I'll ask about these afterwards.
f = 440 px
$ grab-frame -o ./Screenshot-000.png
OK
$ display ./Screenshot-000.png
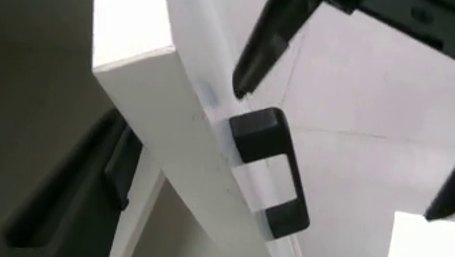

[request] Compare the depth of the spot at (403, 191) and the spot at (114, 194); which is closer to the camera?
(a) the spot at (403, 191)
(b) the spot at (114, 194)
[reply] b
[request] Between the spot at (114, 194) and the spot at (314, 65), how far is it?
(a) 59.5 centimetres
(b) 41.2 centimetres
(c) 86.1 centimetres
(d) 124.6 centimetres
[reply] c
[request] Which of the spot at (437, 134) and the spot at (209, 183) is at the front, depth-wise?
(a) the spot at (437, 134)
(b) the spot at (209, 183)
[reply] b
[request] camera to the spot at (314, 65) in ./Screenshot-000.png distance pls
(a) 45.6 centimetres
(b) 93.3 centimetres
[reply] b
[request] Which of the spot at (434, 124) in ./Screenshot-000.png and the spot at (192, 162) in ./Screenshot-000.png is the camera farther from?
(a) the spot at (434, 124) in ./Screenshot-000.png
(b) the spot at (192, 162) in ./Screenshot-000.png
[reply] a
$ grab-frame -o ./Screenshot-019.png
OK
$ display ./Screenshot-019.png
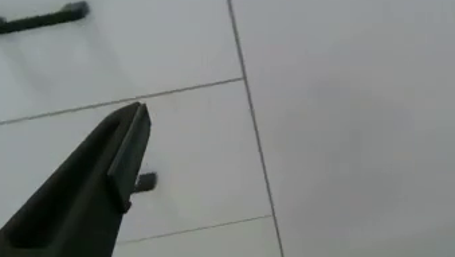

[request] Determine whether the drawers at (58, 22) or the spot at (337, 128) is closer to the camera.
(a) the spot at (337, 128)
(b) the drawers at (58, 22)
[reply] b
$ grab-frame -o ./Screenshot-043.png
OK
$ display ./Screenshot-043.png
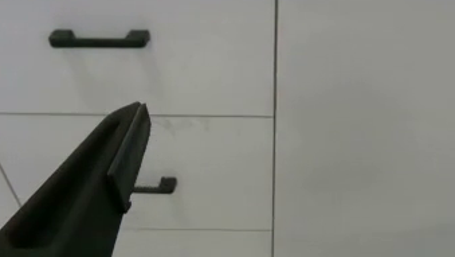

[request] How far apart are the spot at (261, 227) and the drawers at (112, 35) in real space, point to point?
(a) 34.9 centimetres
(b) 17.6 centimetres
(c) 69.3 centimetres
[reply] a
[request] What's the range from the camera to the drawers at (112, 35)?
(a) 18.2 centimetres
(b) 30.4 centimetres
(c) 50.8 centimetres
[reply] c
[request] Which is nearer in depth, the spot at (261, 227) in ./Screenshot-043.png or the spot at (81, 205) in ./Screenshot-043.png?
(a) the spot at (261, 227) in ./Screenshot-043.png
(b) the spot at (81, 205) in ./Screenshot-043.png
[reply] b
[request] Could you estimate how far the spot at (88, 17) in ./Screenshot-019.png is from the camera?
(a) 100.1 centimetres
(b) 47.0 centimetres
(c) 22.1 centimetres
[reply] b
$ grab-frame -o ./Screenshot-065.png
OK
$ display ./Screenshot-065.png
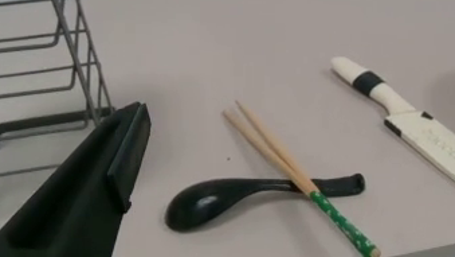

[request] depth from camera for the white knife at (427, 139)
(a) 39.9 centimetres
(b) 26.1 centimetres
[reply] a
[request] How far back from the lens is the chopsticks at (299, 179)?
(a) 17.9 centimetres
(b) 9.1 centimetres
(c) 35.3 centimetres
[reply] c
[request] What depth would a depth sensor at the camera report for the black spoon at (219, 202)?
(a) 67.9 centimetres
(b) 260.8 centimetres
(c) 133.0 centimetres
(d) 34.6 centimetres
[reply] d
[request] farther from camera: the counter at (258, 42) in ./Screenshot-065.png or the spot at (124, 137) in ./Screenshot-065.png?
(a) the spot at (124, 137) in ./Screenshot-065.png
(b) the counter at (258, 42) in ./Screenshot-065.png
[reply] b
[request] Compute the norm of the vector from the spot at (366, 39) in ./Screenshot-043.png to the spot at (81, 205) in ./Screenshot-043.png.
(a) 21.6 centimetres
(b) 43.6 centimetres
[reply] b
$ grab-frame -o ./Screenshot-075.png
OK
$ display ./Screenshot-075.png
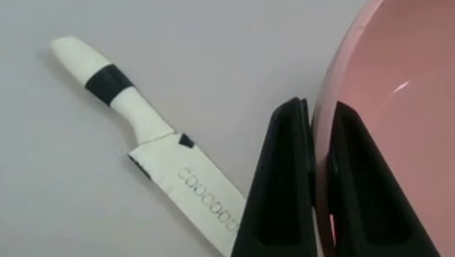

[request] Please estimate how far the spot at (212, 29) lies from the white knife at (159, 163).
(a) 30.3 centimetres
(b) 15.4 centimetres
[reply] b
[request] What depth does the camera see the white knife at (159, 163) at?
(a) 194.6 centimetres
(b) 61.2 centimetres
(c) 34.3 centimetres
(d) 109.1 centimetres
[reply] c
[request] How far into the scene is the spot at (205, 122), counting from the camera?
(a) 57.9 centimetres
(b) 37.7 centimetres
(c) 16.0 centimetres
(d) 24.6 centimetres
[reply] b
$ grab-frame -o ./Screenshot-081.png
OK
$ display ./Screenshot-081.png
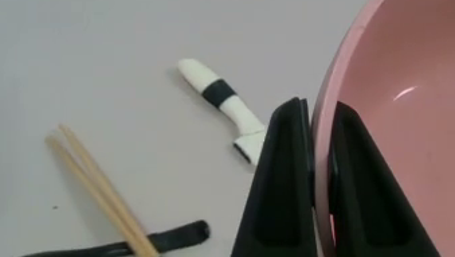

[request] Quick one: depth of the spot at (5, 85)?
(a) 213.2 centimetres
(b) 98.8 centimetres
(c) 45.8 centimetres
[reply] c
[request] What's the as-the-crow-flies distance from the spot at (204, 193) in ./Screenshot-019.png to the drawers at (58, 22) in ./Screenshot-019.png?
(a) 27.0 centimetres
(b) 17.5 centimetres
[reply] a
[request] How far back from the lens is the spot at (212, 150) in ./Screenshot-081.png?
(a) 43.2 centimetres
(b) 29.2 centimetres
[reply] a
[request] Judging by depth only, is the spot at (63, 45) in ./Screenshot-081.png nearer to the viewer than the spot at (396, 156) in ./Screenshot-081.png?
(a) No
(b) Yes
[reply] a
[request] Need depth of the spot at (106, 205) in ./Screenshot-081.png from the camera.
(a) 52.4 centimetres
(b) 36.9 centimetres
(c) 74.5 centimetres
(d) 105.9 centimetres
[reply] b
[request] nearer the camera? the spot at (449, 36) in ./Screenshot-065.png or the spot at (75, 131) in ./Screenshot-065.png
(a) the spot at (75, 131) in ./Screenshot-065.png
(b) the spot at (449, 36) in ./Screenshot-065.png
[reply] a
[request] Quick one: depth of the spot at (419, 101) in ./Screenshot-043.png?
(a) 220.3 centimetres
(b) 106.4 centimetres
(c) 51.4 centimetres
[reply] c
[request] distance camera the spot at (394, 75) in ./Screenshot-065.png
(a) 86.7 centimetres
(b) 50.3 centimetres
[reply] b
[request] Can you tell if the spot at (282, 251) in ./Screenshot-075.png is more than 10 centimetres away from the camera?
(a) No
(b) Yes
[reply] a
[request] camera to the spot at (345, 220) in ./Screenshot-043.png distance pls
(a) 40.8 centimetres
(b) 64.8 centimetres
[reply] b
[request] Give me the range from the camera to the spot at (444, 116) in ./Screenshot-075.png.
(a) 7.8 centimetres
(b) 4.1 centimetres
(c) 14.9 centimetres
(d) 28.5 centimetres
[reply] c
